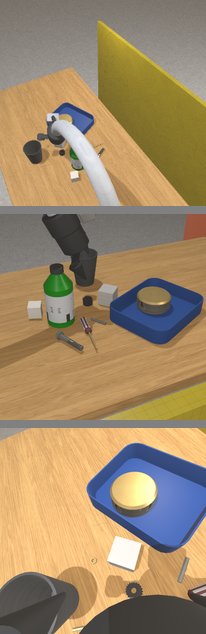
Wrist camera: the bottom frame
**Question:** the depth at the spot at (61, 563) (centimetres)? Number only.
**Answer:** 23.6

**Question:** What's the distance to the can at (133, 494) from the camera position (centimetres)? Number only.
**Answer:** 21.9

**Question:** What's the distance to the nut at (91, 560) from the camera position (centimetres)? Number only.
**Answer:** 22.3

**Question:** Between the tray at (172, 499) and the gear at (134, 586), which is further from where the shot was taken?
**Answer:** tray

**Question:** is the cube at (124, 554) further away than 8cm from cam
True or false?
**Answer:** true

